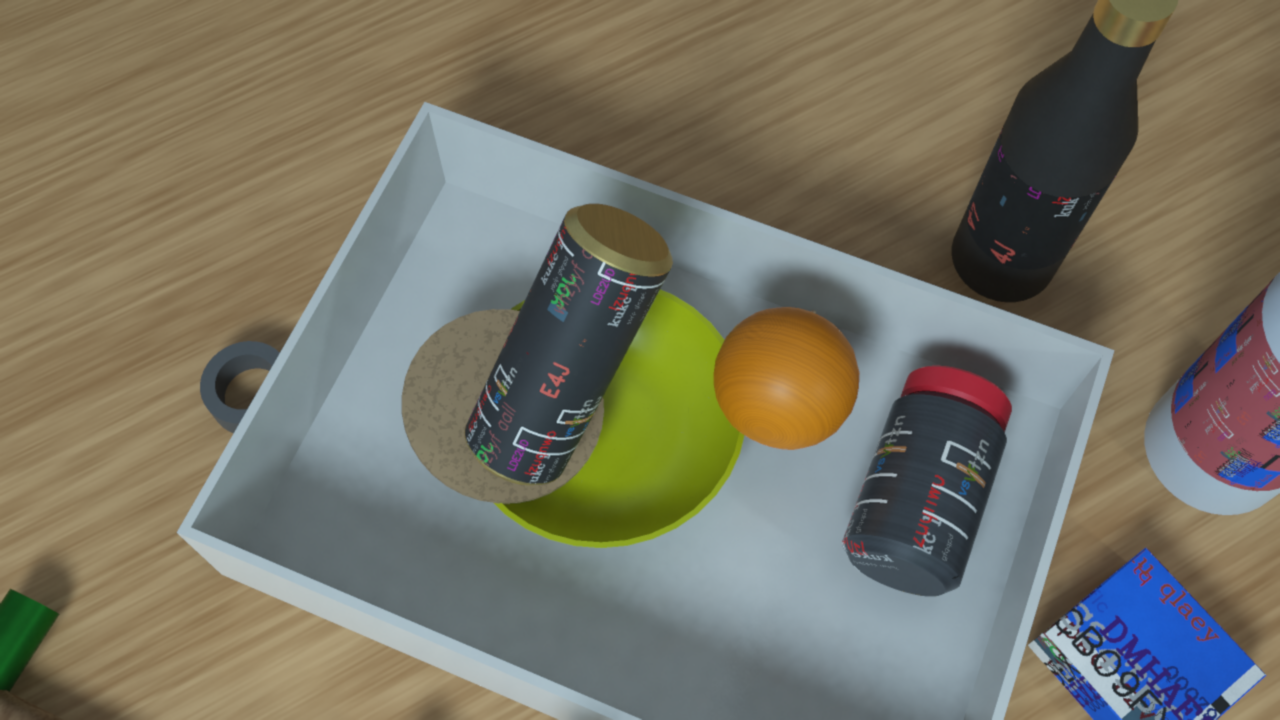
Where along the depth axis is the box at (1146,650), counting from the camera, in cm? ~65.4 cm
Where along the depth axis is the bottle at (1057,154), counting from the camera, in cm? ~63.3 cm
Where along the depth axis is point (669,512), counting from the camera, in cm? ~68.8 cm
